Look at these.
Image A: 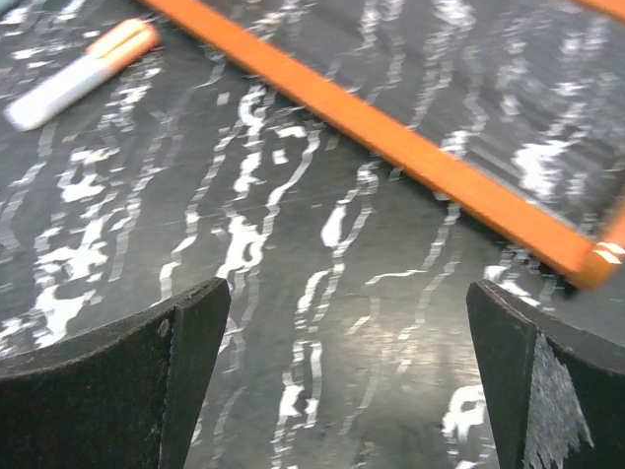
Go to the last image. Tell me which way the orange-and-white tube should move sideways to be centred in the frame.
right
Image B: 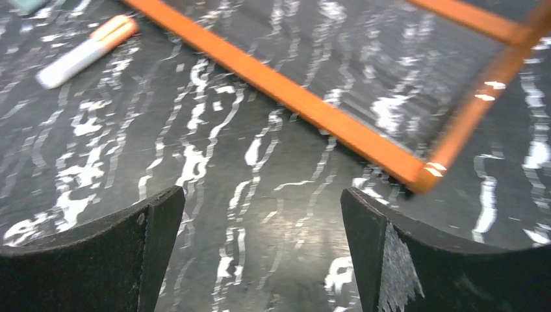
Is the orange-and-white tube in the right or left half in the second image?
left
